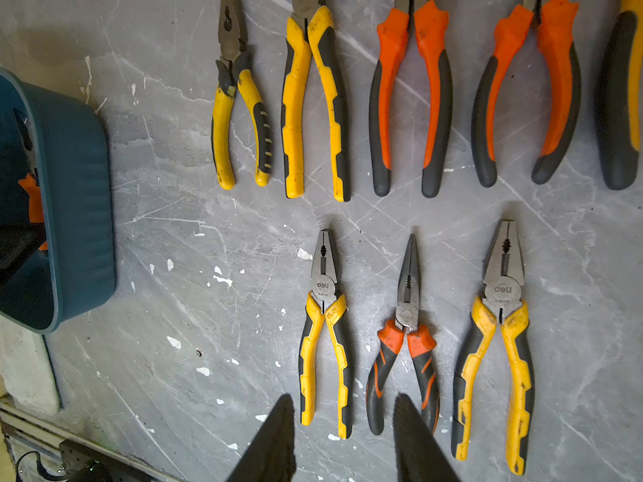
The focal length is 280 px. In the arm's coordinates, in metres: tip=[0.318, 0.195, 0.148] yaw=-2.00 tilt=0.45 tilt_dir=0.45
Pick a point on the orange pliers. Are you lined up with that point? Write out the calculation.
Orange pliers: at (563, 99)
Going straight down, the gripper lands at: (399, 291)
Offset right in the image ≈ 0.086 m
Offset up in the image ≈ 0.117 m
Image right, in the arm's axes = (cos(yaw), sin(yaw)) = (cos(-2.00), sin(-2.00)) = (-0.416, -0.909)
Image up, in the arm's axes = (-sin(yaw), cos(yaw)) = (0.909, -0.416)
Move = offset right × image right + offset up × image up = 0.086 × (-0.416, -0.909) + 0.117 × (0.909, -0.416) = (0.071, -0.127) m
Target = tip + move = (0.318, 0.195) + (0.071, -0.127) = (0.389, 0.068) m
Distance to move = √(0.071² + (-0.127)²) = 0.145 m
Lined up (within 0.02 m)? 0.145 ≥ 0.02, so no
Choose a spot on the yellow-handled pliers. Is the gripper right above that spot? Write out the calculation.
Yellow-handled pliers: at (234, 64)
Going straight down, the gripper lands at: (399, 291)
Offset right in the image ≈ -0.138 m
Offset up in the image ≈ 0.164 m
Image right, in the arm's axes = (cos(yaw), sin(yaw)) = (cos(-2.00), sin(-2.00)) = (-0.416, -0.909)
Image up, in the arm's axes = (-sin(yaw), cos(yaw)) = (0.909, -0.416)
Move = offset right × image right + offset up × image up = -0.138 × (-0.416, -0.909) + 0.164 × (0.909, -0.416) = (0.206, 0.057) m
Target = tip + move = (0.318, 0.195) + (0.206, 0.057) = (0.524, 0.252) m
Distance to move = √(0.206² + 0.057²) = 0.214 m
Lined up (within 0.02 m)? 0.214 ≥ 0.02, so no
